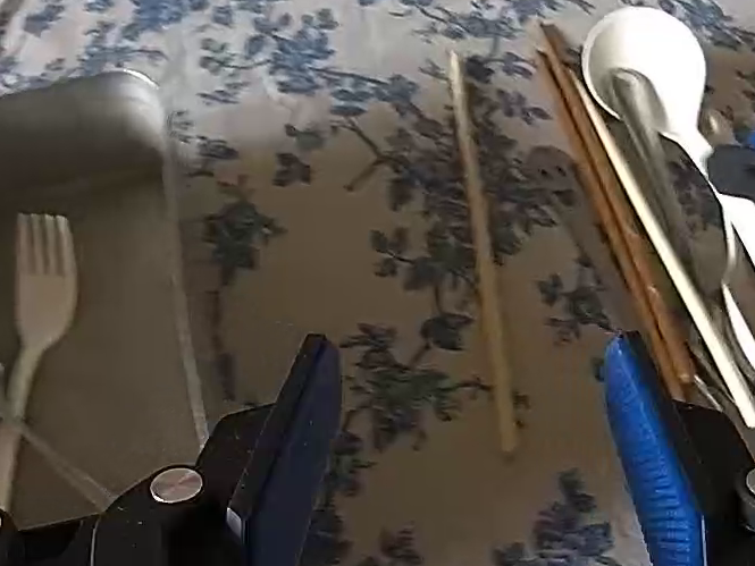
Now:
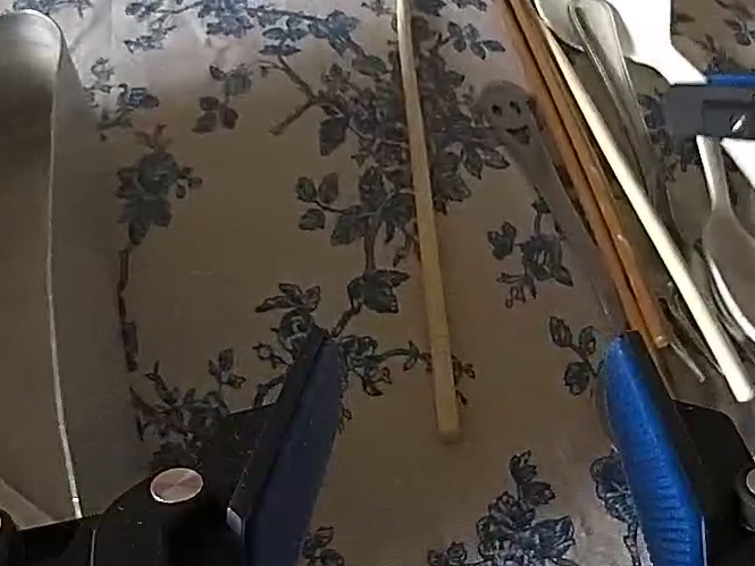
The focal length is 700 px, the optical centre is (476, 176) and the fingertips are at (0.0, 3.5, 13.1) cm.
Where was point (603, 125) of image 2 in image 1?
[636, 187]
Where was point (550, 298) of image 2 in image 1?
[591, 341]
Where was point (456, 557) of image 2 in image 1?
[516, 555]
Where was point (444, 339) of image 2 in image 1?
[503, 373]
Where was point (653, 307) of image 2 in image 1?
[678, 349]
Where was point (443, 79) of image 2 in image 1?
[495, 144]
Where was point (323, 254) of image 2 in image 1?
[396, 298]
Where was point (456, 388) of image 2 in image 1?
[515, 415]
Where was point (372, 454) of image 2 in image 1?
[444, 468]
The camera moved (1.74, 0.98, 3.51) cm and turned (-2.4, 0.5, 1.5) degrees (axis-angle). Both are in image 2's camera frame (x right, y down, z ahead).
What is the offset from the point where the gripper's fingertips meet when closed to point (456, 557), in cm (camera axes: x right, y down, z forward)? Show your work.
Same point in image 1: (516, 555)
Lens distortion: too large to triangulate
Estimated depth ≈ 15.2 cm
Right of the camera ≈ -0.5 cm
Down from the camera ≈ 9.3 cm
Offset = (right, down, depth) - fingertips = (-0.5, 9.3, 15.2) - (0.0, 3.5, 13.1) = (-0.5, 5.8, 2.1) cm
Between the fingers? no
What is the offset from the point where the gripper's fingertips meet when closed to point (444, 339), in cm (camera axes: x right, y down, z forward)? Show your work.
Same point in image 1: (503, 373)
Lens distortion: small
Corrected for the turn = (503, 373) rotated by (2.4, -0.5, -1.5) degrees = (501, 341)
Shift in x = 501 - 444 = 57 px
Pixels from centre = 501 - 476 = 25 px
Depth = (focal length × move right - pixels from centre × move ahead) / shift = (700 × 1.74 - 25 × 3.51) / 57 = (1218 - 87.75) / 57 = 1130.25 / 57 = 19.8 cm
Right of the camera = (x - centre x) × depth / focal length = (444 - 476) × 19.8 / 700 = -0.9 cm
Down from the camera = (y - centre y) × depth / focal length = (339 - 176) × 19.8 / 700 = 4.6 cm
Offset = (right, down, depth) - fingertips = (-0.9, 4.6, 19.8) - (0.0, 3.5, 13.1) = (-0.9, 1.1, 6.7) cm
Between the fingers? no
